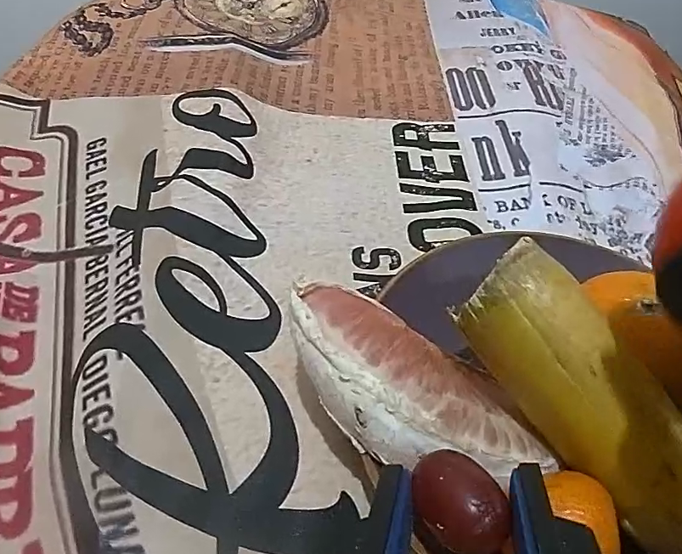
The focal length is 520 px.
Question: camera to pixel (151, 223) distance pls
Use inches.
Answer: Roughly 9.2 inches from the viewpoint.

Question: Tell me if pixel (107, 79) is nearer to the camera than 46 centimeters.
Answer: Yep

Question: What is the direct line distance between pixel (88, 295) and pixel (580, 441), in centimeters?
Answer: My estimate is 20.2 centimeters.

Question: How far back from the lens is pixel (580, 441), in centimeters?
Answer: Roughly 12.3 centimeters.

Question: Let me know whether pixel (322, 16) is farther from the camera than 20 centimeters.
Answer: Yep

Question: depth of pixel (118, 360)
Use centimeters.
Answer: It's 18.0 centimeters away.

